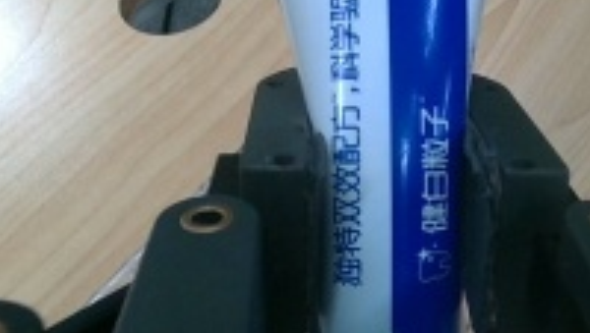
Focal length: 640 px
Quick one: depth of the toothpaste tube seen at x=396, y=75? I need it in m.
0.087 m, roughly.

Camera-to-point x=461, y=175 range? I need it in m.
That's 0.090 m.

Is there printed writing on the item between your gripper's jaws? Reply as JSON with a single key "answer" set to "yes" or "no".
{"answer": "yes"}

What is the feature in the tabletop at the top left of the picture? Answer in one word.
Hole

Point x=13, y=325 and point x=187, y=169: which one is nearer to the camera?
The closer one is point x=13, y=325.

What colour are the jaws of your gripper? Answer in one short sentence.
The jaws of your gripper are black.

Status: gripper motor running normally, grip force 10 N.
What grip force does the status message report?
10 N

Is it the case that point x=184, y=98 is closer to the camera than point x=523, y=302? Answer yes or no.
no

